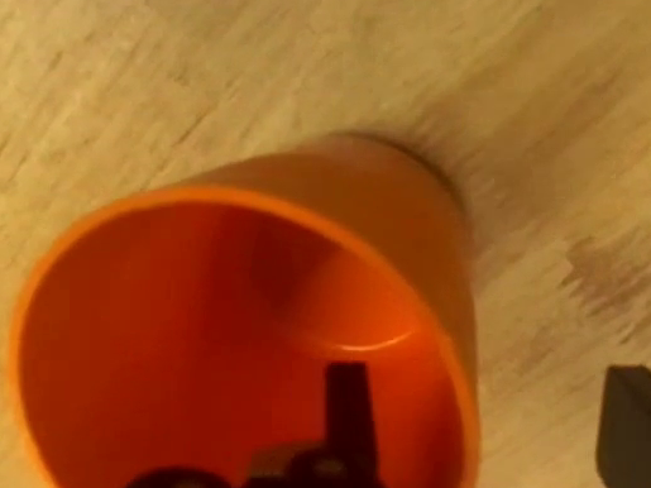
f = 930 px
<question>Compared to the point at column 30, row 51, how much farther from the lens is the point at column 24, row 474? In cm, please.</question>
<answer>5 centimetres</answer>
<question>Estimate the distance from the camera to the point at column 364, row 355. In cm, please.</question>
<answer>22 centimetres</answer>
<question>What's the range from the camera to the point at column 474, row 464? In cm, please.</question>
<answer>13 centimetres</answer>
<question>Range to the point at column 315, row 139? In cm, please.</question>
<answer>21 centimetres</answer>
<question>Which is closest to the camera between the point at column 291, row 293 and the point at column 33, row 448?</question>
<answer>The point at column 33, row 448</answer>
<question>Roughly how far is the point at column 24, row 474 from the point at column 474, row 464 in the actual scene? In cm, please.</question>
<answer>18 centimetres</answer>
